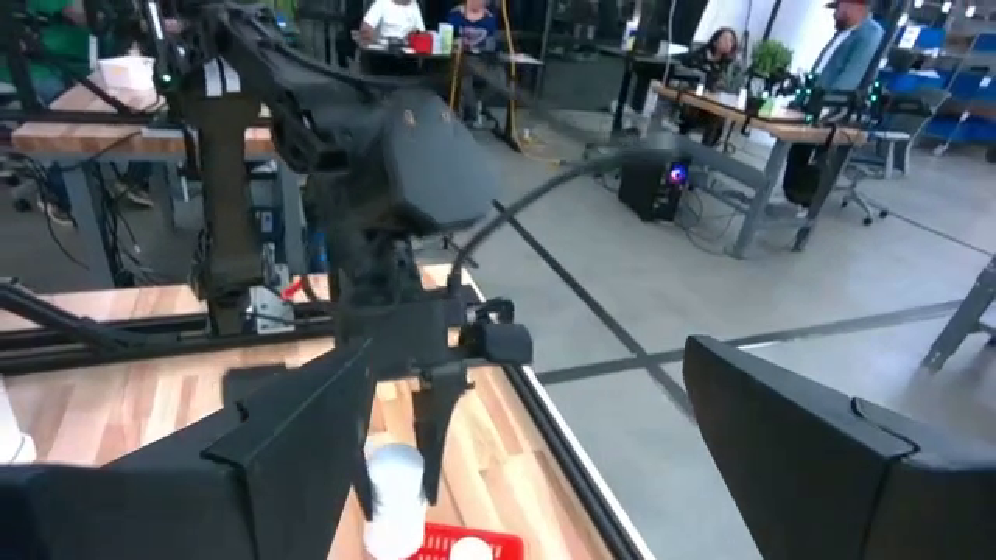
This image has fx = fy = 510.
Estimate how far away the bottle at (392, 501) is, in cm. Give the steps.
Actual span ≈ 3.3 cm
Edges: (373, 500), (426, 503)
Apparent span = sqrt((426 - 373)^2 + (503 - 500)^2) = 53 px
Distance from the camera = focal length * actual span / apparent span = 510 * 3.3 / 53 = 31.8 cm
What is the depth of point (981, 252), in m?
3.892
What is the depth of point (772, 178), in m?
3.042
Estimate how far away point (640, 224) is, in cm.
357.6
